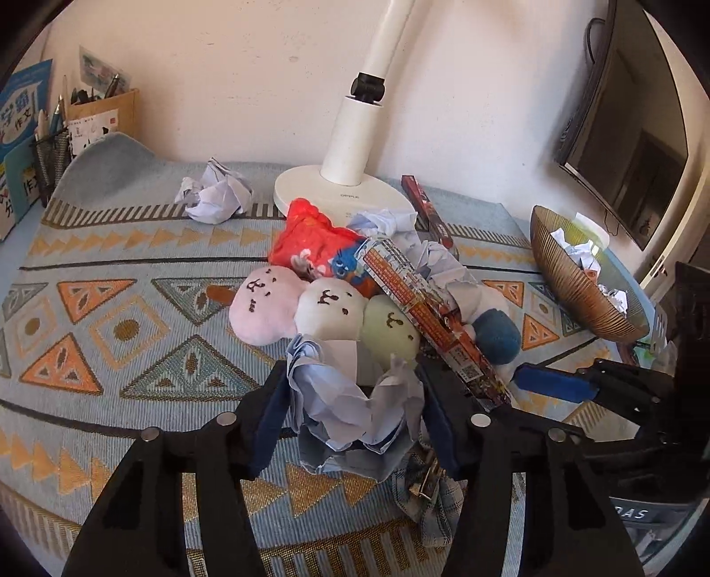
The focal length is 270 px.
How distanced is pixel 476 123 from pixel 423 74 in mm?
121

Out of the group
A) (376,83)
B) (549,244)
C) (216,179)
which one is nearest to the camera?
(216,179)

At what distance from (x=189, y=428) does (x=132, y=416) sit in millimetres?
35

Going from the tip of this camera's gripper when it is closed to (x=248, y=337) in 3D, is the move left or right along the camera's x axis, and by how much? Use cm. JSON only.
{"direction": "left", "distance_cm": 5.4}

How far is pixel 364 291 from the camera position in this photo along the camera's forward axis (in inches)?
6.92

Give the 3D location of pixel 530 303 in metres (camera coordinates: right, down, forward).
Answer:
(0.206, 0.008, 0.268)

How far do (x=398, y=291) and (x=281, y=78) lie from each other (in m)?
0.291

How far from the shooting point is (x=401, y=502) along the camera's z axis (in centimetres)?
9.9

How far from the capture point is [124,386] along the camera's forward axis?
0.103m

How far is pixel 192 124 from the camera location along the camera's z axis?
24.6 cm

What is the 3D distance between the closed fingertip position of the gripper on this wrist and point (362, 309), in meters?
0.034

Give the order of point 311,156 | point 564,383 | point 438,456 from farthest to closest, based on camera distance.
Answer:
point 311,156 > point 564,383 > point 438,456

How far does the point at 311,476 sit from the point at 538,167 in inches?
23.50

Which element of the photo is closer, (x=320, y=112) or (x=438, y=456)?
(x=438, y=456)

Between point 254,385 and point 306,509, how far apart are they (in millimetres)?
70

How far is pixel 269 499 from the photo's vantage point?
0.094 m

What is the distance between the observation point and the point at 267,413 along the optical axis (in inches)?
3.08

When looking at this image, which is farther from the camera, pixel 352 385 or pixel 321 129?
pixel 321 129

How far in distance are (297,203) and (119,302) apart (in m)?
0.147

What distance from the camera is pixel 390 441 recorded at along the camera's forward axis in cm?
9.1

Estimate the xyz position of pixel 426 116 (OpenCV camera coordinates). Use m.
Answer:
(0.105, -0.254, 0.313)

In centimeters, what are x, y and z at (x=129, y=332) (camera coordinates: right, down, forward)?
(-13.6, 2.2, 12.5)

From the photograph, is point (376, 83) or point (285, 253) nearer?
point (285, 253)

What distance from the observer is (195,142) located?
26.5 cm

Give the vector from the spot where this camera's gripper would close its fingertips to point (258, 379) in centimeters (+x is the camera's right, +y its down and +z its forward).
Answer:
(-5.0, 1.0, 0.5)

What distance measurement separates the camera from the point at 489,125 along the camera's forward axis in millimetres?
333

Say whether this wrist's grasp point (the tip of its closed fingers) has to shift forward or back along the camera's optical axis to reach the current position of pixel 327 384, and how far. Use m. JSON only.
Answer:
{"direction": "back", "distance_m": 0.038}
